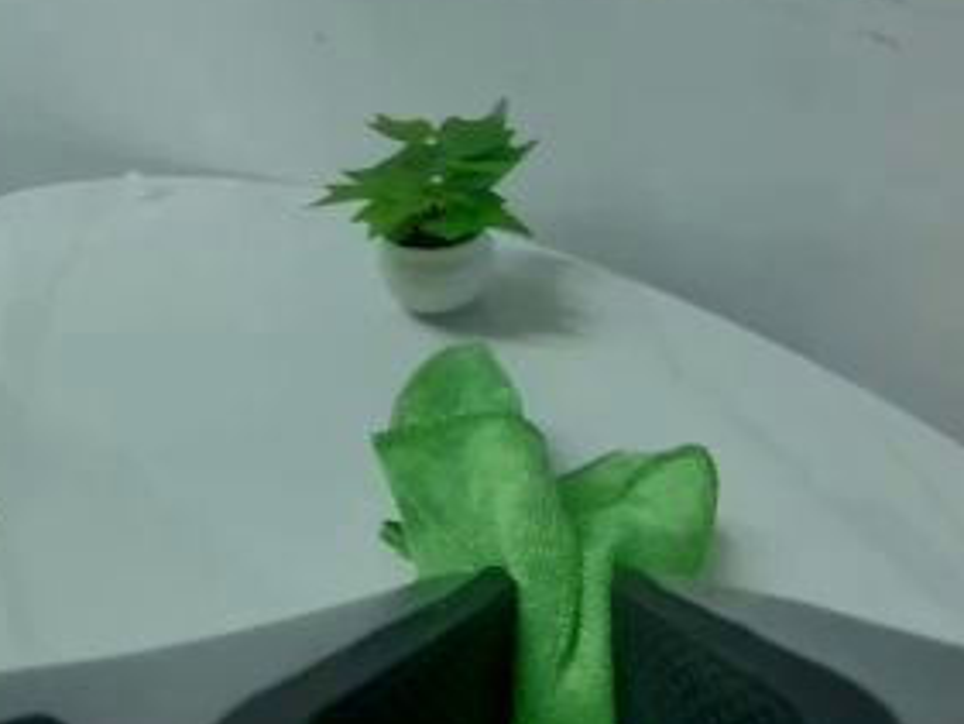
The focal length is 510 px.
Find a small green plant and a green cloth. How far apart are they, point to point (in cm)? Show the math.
Small green plant: at (430, 197), depth ≈ 23.4 cm
Green cloth: at (461, 451), depth ≈ 12.5 cm
Gap in the image plane ≈ 9.6 cm
Depth gap = 23.4 - 12.5 = 10.9 cm
Total distance = sqrt(gap in the image plane^2 + depth gap^2) = sqrt(9.6^2 + 10.9^2) = 14.5 cm
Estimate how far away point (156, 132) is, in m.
0.450
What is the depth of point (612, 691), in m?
0.100
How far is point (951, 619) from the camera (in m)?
0.144
